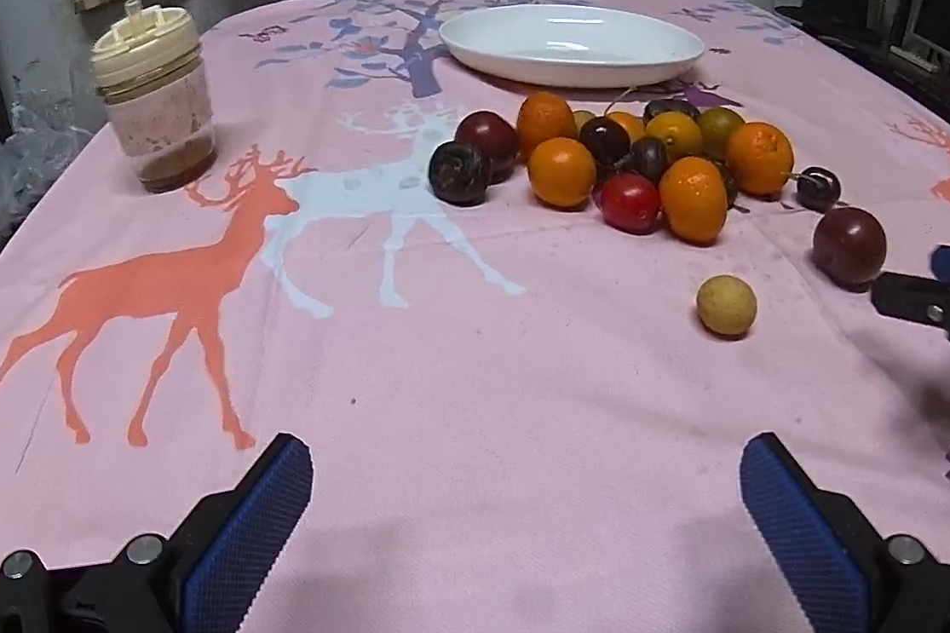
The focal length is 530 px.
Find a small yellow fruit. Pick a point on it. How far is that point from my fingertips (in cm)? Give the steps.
Where the fingertips would meet: at (523, 430), depth: about 13.1 cm
Small yellow fruit: at (726, 307), depth: about 20.5 cm
Ahead = object depth - fingertip depth = 20.5 - 13.1 = 7.4 cm
Right of the fingertips: about 8.3 cm
Down from the fingertips: about -2.9 cm
Straight-line distance = sqrt(ahead^2 + right^2 + down^2) = sqrt(7.4^2 + 8.3^2 + (-2.9)^2) = 11.5 cm
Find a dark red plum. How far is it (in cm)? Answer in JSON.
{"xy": [849, 248], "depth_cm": 22.3}
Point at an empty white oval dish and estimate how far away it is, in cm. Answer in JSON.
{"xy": [571, 45], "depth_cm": 50.8}
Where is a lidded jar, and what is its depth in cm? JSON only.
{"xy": [153, 109], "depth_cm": 26.3}
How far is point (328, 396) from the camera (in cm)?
18.7
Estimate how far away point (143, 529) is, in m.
0.14
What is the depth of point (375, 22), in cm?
57.6
